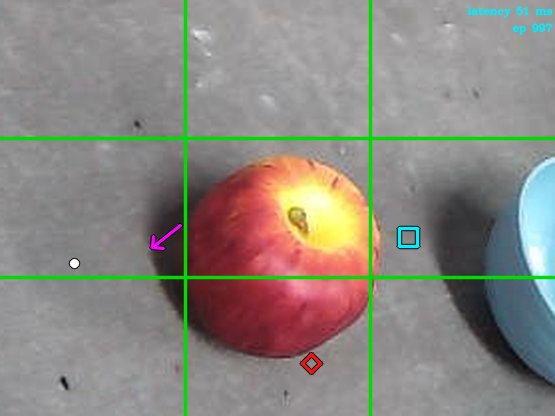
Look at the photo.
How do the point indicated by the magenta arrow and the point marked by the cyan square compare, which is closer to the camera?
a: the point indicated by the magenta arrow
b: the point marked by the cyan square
a: the point indicated by the magenta arrow
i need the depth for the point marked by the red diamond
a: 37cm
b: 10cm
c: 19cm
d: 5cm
a: 37cm
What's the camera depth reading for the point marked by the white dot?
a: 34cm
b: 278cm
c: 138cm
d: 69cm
a: 34cm
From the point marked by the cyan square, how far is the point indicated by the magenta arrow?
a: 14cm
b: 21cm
a: 14cm
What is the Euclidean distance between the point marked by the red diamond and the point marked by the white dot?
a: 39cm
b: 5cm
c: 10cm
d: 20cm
c: 10cm
